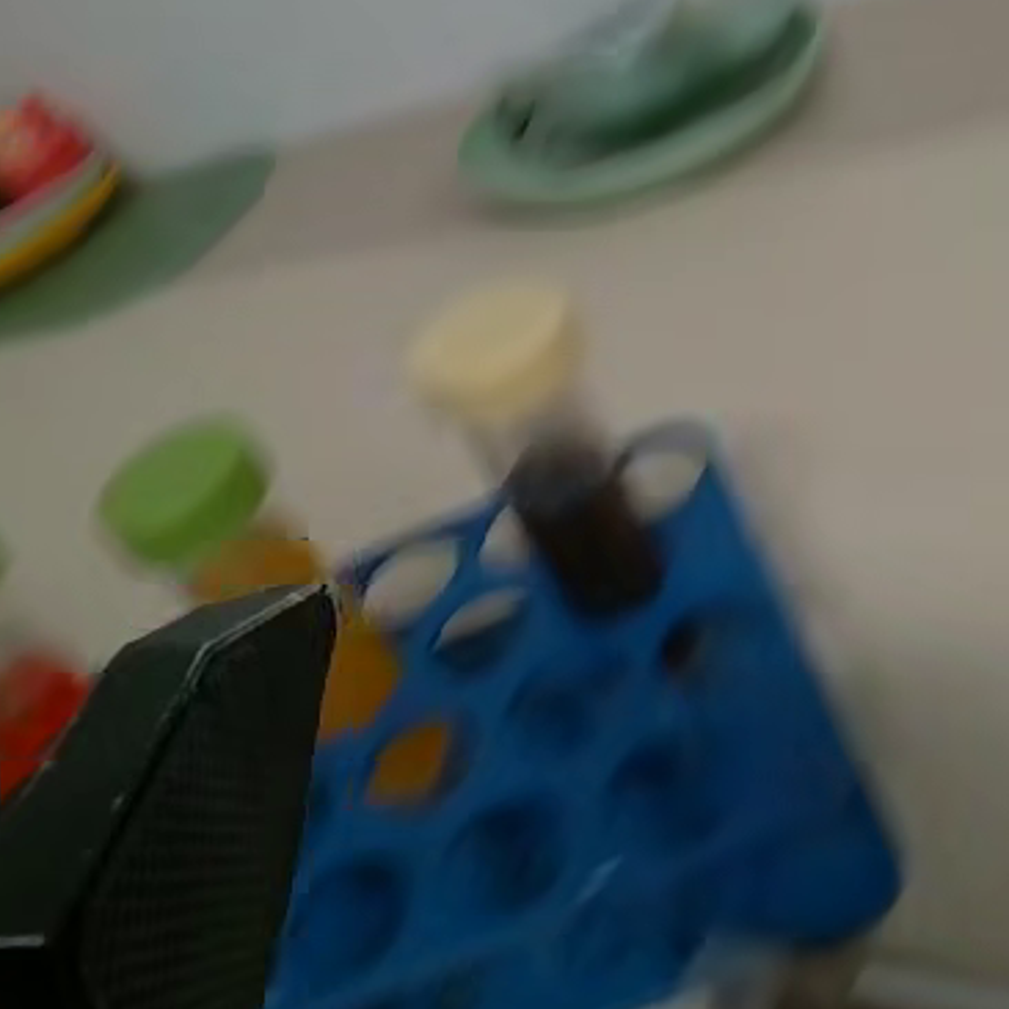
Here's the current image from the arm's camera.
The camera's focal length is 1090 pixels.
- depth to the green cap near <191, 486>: 8.1 inches
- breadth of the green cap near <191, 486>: 1.2 inches
